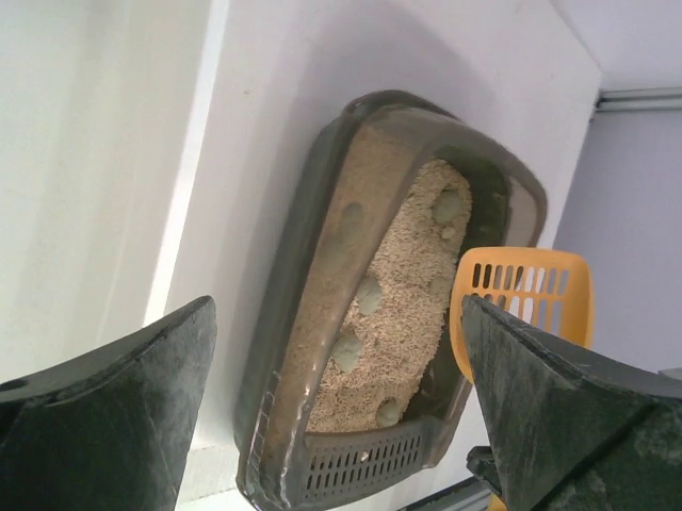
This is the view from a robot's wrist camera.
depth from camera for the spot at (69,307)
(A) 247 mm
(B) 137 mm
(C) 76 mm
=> A
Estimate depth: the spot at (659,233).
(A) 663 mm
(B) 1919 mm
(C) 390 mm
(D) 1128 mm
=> A
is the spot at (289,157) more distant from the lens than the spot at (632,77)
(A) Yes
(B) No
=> B
